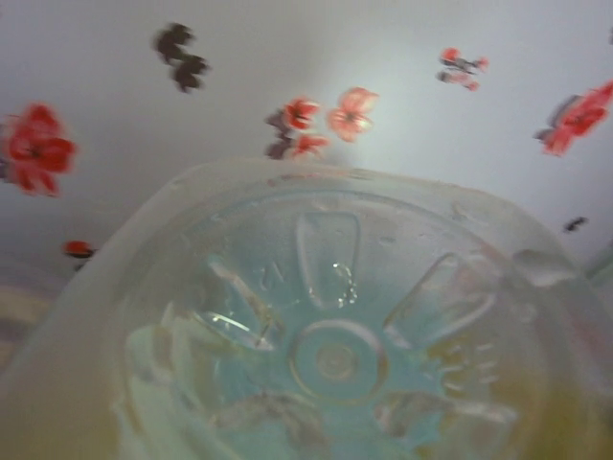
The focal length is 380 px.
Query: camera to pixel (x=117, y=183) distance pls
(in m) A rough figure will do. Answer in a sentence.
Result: The camera sees pixel (x=117, y=183) at a depth of 0.46 m.
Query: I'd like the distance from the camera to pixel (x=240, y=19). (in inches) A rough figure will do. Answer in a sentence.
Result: From where the picture was taken, pixel (x=240, y=19) is about 15 in away.
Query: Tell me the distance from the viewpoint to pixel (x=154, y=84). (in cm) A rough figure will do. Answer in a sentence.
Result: Pixel (x=154, y=84) lies at roughly 39 cm from the camera.
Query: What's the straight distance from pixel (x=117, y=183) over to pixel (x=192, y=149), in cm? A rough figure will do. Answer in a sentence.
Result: As the crow flies, pixel (x=117, y=183) to pixel (x=192, y=149) is 10 cm.
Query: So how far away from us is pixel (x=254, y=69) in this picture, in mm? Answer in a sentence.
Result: Pixel (x=254, y=69) has a depth from the camera of 406 mm.
